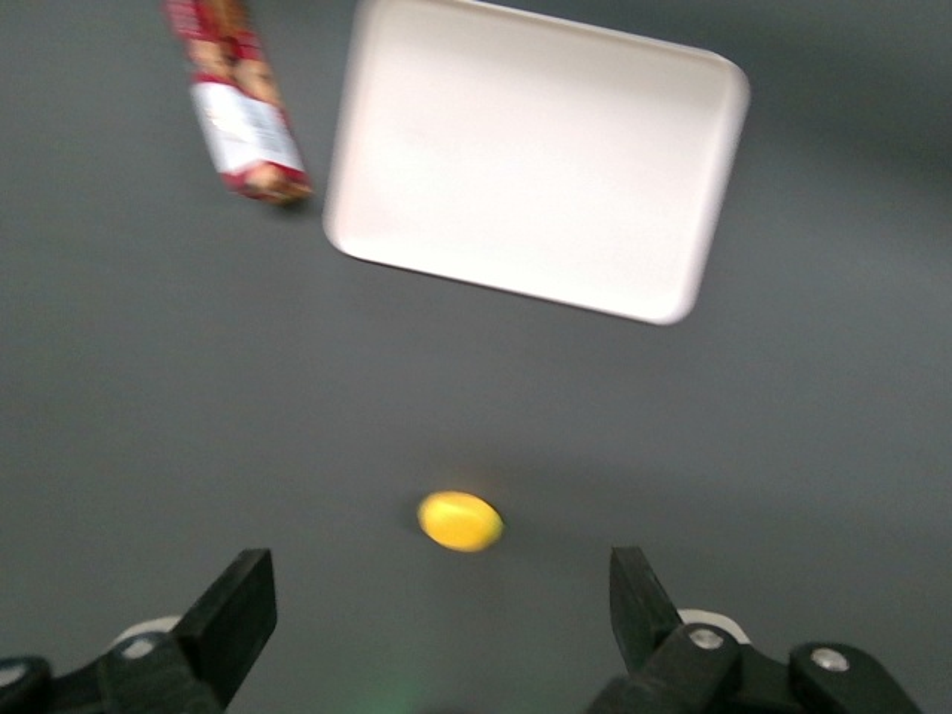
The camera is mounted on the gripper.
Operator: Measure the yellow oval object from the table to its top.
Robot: In this pose, the height of the yellow oval object is 0.038 m.
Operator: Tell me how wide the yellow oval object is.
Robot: Measured across, the yellow oval object comes to 0.061 m.
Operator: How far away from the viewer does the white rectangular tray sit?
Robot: The estimated depth of the white rectangular tray from the camera is 0.579 m.
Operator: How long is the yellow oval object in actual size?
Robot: Along its longest axis, the yellow oval object measures 0.090 m.
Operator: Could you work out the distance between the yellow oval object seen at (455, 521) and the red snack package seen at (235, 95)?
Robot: The red snack package seen at (235, 95) lies at a distance from the yellow oval object seen at (455, 521) of about 0.461 m.
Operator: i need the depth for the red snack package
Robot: The distance between the lens and the red snack package is 0.520 m.
